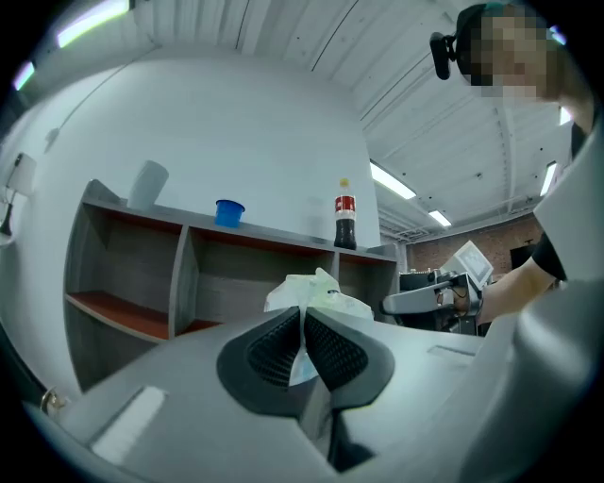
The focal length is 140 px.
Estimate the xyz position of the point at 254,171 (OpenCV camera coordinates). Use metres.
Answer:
(-0.156, -0.225, 0.428)

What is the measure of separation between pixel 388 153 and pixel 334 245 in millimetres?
1977

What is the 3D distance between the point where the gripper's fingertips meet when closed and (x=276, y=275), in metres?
0.291

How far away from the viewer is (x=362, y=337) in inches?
2.19

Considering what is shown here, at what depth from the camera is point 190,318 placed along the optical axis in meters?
0.244

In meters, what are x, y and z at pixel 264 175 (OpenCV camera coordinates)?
(-0.123, -0.211, 0.439)

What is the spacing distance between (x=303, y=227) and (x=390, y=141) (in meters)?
2.011

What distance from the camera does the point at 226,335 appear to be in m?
0.053

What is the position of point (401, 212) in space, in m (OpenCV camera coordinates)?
(2.646, -0.719, 3.315)

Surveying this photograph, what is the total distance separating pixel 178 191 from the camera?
0.320 metres

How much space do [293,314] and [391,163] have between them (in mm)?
2588

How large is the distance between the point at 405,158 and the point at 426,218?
8.815ft

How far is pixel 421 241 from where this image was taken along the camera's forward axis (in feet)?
14.528

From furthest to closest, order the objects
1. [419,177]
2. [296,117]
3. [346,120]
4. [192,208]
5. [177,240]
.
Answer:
1. [419,177]
2. [346,120]
3. [296,117]
4. [192,208]
5. [177,240]

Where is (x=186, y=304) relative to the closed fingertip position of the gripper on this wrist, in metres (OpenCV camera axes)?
(-0.239, 0.076, 0.115)

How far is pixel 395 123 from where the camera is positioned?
1.222 metres

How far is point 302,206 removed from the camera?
473mm

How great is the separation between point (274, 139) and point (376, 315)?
762 mm

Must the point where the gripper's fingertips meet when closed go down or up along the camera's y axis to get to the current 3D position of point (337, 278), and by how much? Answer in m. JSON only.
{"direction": "down", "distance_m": 0.034}

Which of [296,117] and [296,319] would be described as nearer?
[296,319]

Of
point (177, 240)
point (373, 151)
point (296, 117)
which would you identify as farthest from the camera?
point (373, 151)

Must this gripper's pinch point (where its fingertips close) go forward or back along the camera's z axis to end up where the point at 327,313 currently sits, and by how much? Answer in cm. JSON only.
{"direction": "back", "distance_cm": 1.9}

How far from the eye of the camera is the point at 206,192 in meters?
0.353

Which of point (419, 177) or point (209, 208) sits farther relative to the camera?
point (419, 177)

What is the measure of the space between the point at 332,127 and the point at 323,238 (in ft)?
2.145

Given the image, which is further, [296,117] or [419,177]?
[419,177]

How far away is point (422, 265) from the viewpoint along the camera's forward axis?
4232mm
